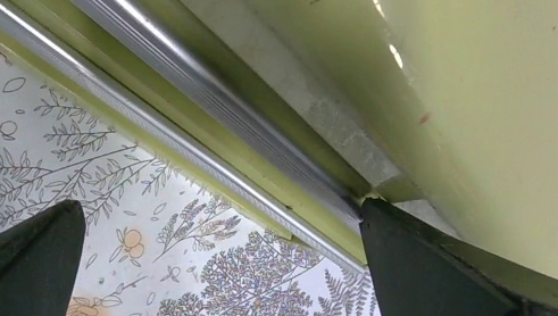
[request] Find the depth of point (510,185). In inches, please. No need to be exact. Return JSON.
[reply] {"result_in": 5}
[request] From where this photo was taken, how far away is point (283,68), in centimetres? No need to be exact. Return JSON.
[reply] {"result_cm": 10}
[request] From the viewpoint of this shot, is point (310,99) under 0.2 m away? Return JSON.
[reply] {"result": true}
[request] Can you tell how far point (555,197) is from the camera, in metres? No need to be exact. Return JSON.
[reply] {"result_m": 0.15}
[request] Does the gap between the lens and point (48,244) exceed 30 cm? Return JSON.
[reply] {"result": false}
